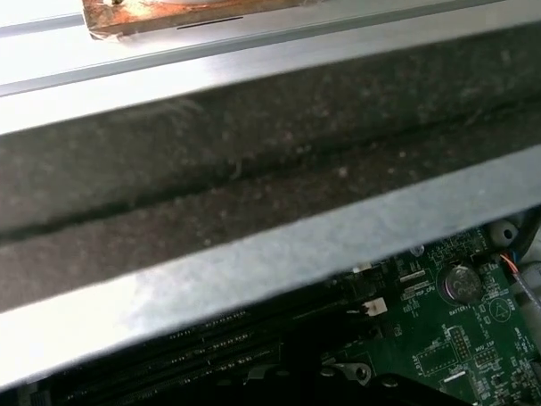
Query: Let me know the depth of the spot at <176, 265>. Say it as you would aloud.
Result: One inch.
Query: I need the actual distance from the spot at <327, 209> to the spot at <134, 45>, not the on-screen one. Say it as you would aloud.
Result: Nine inches.
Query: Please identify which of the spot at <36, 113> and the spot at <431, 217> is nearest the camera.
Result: The spot at <431, 217>.
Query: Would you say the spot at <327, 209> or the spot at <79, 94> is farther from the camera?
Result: The spot at <79, 94>.
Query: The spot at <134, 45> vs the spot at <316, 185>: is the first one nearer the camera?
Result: No.
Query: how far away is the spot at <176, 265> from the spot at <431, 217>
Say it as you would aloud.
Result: One inch.
